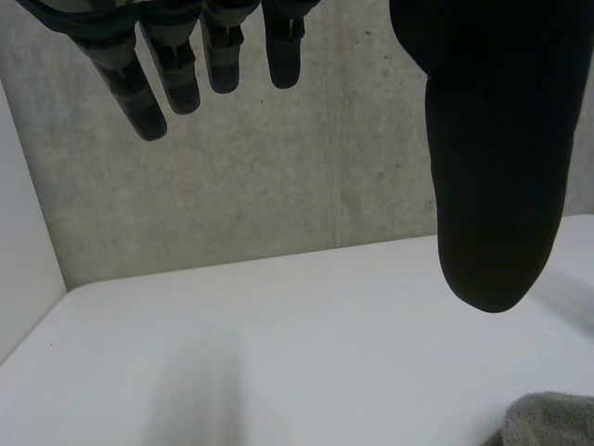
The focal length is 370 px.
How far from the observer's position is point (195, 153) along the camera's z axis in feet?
2.27

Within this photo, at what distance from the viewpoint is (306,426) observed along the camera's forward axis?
35.7 cm

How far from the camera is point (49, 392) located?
43.7 centimetres

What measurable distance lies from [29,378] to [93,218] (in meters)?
0.32

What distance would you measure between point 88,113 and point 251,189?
321 mm

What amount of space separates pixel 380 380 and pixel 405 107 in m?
0.54

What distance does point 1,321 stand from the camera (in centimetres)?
53.6

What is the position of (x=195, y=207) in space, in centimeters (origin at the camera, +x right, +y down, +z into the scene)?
(-20.4, -3.7, 72.5)

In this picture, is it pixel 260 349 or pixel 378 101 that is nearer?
pixel 260 349

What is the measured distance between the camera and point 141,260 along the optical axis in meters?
0.74

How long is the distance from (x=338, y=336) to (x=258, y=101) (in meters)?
0.45

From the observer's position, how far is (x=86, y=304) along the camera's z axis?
2.137 feet

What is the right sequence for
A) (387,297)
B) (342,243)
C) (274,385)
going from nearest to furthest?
(274,385) → (387,297) → (342,243)

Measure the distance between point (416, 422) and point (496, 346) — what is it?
16.5 centimetres

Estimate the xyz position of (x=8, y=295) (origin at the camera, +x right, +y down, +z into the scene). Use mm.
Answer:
(-447, 108, 558)

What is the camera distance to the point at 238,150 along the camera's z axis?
0.70 m

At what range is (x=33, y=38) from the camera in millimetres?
601

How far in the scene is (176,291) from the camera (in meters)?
0.67

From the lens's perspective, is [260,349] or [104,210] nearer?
[260,349]

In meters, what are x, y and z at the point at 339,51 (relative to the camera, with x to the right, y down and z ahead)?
(0.077, -0.325, 0.675)

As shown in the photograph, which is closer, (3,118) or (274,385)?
(274,385)

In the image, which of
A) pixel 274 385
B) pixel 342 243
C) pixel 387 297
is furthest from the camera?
pixel 342 243

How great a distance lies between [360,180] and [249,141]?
24.2 cm
